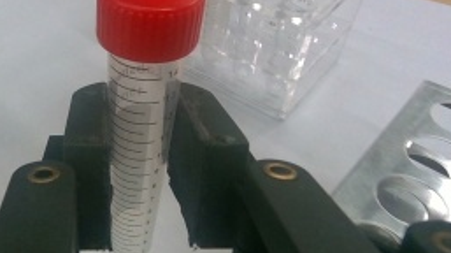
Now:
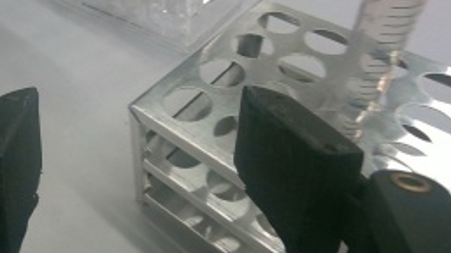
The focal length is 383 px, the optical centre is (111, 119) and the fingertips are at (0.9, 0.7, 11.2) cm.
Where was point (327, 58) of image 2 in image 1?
out of view
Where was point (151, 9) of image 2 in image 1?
[238, 64]
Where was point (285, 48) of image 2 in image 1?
out of view
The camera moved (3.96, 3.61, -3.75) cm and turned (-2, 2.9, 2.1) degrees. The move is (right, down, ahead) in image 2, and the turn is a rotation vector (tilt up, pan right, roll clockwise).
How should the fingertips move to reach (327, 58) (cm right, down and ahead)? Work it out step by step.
In image 1: out of view, so can't triangulate
Depth ≈ 15.9 cm
Right of the camera = (x - centre x) * depth / focal length = (327 - 111) * 15.9 / 383 = 9.0 cm
Down from the camera = (y - centre y) * depth / focal length = (58 - 119) * 15.9 / 383 = -2.5 cm
Offset = (right, down, depth) - fingertips = (9.0, -2.5, 15.9) - (0.9, 0.7, 11.2) = (8.1, -3.2, 4.7) cm
Between the fingers? no
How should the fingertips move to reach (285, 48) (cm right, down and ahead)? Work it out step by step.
In image 1: out of view, so can't triangulate
Depth ≈ 16.7 cm
Right of the camera = (x - centre x) * depth / focal length = (285 - 111) * 16.7 / 383 = 7.6 cm
Down from the camera = (y - centre y) * depth / focal length = (48 - 119) * 16.7 / 383 = -3.1 cm
Offset = (right, down, depth) - fingertips = (7.6, -3.1, 16.7) - (0.9, 0.7, 11.2) = (6.7, -3.8, 5.5) cm
Between the fingers? no
